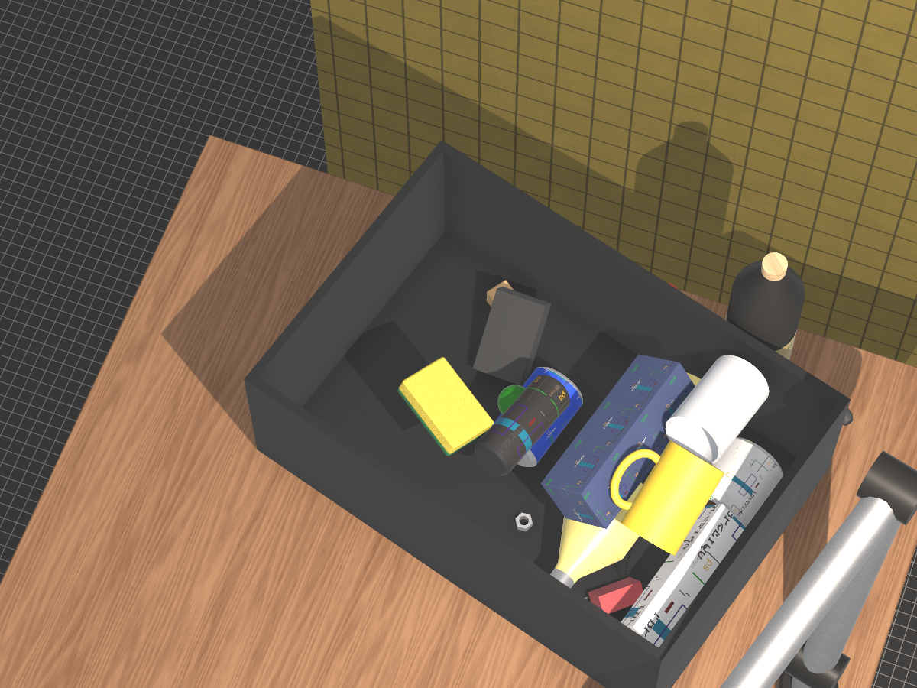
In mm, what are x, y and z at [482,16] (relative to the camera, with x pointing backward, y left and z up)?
(-3834, -34, 460)

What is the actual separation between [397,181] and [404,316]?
89.5cm

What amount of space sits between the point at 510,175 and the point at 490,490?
3.027 ft

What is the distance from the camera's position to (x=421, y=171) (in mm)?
3363

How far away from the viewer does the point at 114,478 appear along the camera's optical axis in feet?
11.26

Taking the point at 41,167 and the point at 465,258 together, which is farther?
the point at 41,167

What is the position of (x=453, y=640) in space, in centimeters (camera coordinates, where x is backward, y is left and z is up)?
(-334.1, 0.6, -36.3)

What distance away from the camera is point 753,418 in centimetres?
342.4

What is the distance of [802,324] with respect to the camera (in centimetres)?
431.6

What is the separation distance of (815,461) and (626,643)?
346 millimetres

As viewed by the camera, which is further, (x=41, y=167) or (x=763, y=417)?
(x=41, y=167)

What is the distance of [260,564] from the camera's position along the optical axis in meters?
3.38

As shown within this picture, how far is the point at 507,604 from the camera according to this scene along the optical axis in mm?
3298

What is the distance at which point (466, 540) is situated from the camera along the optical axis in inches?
125.98

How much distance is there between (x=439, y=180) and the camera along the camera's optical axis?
343.0 centimetres

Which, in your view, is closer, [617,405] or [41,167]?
[617,405]

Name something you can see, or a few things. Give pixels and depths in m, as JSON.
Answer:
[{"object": "box", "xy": [684, 574], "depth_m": 3.240}, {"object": "block", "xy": [617, 595], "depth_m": 3.313}]

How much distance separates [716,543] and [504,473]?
0.27 meters
